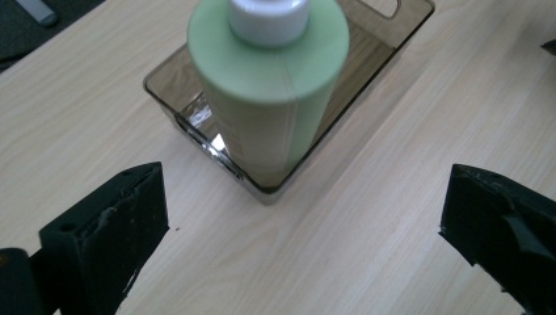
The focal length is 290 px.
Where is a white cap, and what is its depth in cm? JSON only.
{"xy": [266, 21], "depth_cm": 11.5}
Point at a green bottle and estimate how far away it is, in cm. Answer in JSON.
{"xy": [269, 45], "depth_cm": 12.8}
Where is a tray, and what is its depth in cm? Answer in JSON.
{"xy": [380, 33], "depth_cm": 35.5}
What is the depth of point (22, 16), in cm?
112.2
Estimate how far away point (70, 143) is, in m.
0.313
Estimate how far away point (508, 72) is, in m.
0.359
